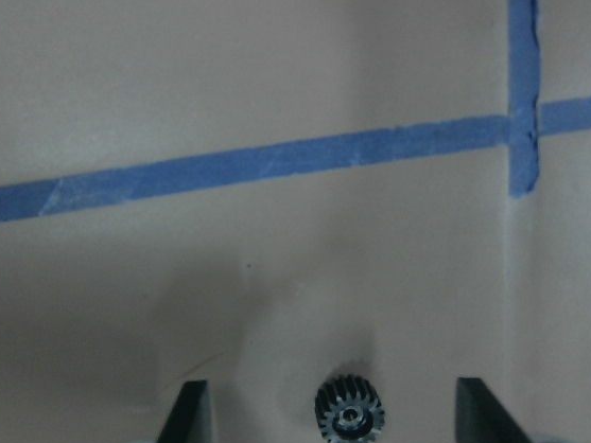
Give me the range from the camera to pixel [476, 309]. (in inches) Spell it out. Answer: six inches
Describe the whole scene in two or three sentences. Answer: The camera looks down at a plain, light-coloured surface where strips of blue tape cross near the upper right. A small dark toothed gear with a hole in its centre sits near the bottom of the view. The blurry dark tips of a gripper appear on either side of it at the bottom edge.
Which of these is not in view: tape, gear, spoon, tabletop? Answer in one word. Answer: Spoon
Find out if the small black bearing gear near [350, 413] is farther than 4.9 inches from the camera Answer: yes
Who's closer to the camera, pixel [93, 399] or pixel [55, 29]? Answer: pixel [55, 29]
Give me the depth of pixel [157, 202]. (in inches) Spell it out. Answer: six inches
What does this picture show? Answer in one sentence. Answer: A small black gear lies on a pale surface marked with strips of blue tape, with dark gripper fingertips showing at the bottom edge.
